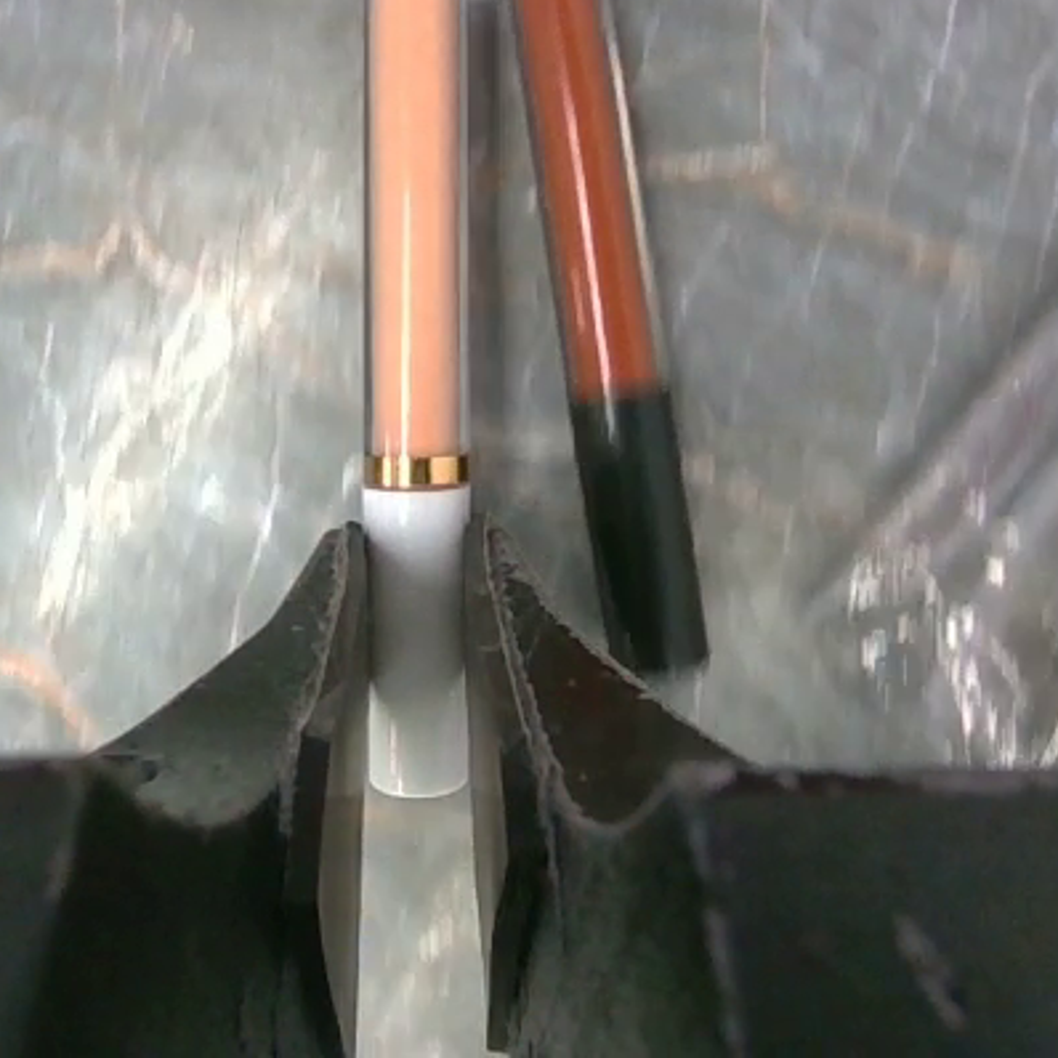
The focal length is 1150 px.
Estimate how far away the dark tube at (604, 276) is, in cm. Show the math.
True size ≈ 1.2 cm
Edges: (557, 284), (647, 270)
Size in the image = √((647 - 557)² + (284 - 270)²) = 91 px
Depth = focal length · true size / size in the image = 1150 · 1.2 / 91 = 15.2 cm
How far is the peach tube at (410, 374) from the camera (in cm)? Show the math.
True size ≈ 1.2 cm
Edges: (368, 374), (463, 374)
Size in the image = 463 - 368 = 95 px
Depth = focal length · true size / size in the image = 1150 · 1.2 / 95 = 14.5 cm
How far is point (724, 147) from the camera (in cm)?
15.3
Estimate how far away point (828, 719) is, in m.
0.158
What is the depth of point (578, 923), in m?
0.052
